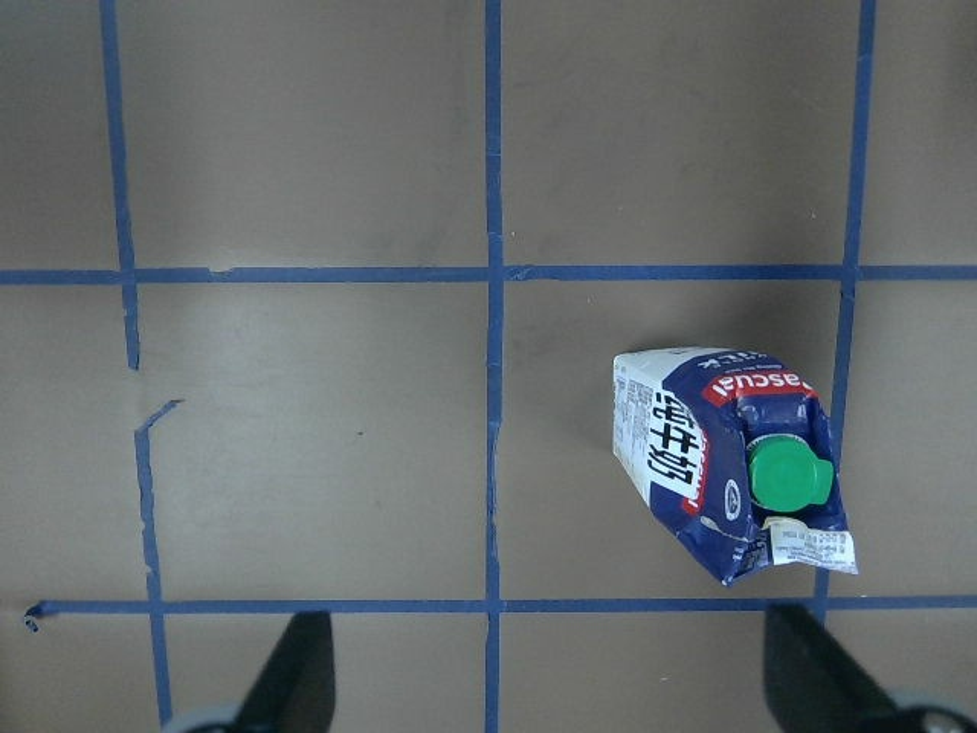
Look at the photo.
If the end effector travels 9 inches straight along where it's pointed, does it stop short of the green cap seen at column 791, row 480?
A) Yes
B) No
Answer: B
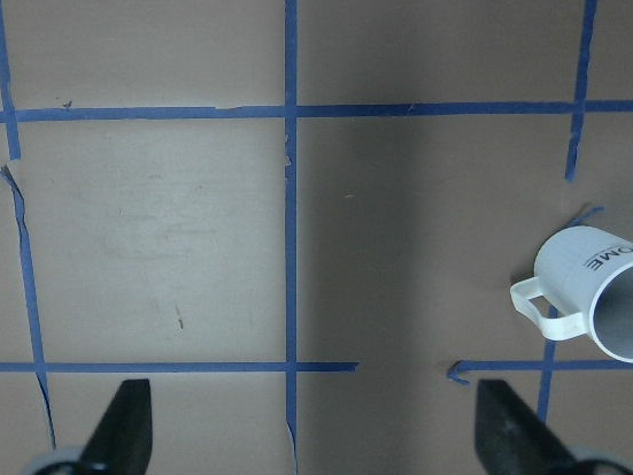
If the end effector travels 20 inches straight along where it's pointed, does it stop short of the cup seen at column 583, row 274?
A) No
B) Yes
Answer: A
